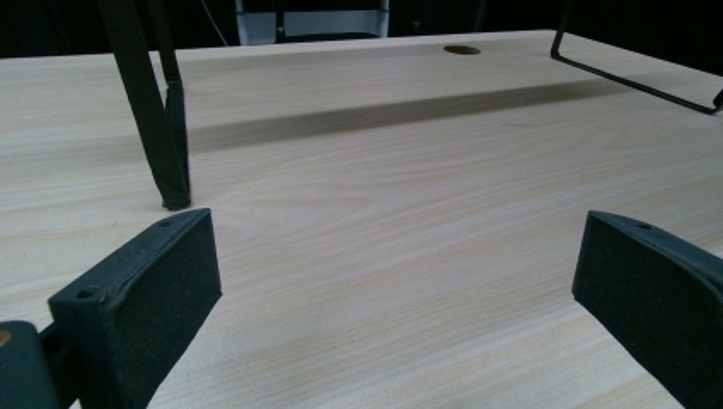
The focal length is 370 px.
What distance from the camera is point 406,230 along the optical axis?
19.9 cm

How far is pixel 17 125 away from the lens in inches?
10.93

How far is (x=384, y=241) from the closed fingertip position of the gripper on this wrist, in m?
0.08

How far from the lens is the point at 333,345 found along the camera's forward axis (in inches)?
5.64

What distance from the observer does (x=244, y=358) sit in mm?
137

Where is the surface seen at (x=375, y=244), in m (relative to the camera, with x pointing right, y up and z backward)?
(0.007, -0.020, -0.189)

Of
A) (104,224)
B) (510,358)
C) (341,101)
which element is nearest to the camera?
(510,358)

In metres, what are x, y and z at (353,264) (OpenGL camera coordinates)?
(-0.004, -0.029, -0.178)

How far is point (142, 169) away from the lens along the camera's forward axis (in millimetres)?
236

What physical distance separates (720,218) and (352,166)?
0.22 metres

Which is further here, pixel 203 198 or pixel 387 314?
pixel 203 198

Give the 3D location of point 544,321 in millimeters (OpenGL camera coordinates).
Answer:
(77, -49, -156)

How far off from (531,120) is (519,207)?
0.14m

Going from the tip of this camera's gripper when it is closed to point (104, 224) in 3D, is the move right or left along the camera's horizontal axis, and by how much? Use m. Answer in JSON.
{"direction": "left", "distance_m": 0.145}

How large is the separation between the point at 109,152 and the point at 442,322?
0.24m

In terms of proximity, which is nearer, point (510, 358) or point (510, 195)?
point (510, 358)

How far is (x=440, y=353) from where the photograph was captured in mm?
142

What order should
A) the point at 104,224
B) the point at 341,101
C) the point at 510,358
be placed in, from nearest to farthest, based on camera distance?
the point at 510,358 < the point at 104,224 < the point at 341,101

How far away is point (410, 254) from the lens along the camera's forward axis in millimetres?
184

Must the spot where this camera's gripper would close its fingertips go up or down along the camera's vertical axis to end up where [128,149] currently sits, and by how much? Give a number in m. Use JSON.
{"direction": "up", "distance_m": 0.047}

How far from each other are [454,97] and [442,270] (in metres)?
0.23

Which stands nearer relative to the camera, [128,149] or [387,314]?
[387,314]

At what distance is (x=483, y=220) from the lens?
8.22 inches

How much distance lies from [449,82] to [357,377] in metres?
0.33

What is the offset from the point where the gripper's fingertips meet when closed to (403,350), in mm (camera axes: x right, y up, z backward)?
(7, -49, -29)

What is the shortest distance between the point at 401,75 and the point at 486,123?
0.418ft

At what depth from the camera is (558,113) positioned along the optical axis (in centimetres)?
33.7
